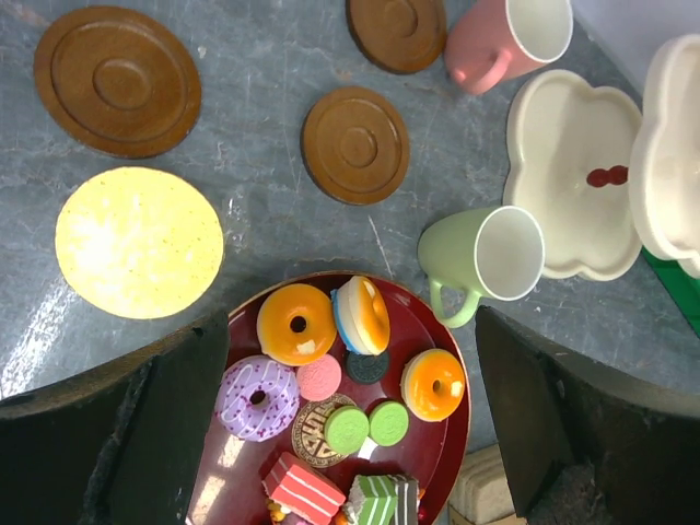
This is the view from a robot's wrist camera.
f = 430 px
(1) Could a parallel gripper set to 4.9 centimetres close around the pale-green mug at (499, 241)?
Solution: No
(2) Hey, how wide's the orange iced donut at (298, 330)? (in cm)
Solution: 6.4 centimetres
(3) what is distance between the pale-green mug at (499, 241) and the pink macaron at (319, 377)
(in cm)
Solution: 21.4 centimetres
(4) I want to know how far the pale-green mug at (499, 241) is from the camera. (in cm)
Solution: 41.4 centimetres
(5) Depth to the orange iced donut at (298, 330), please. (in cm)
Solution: 36.4 centimetres
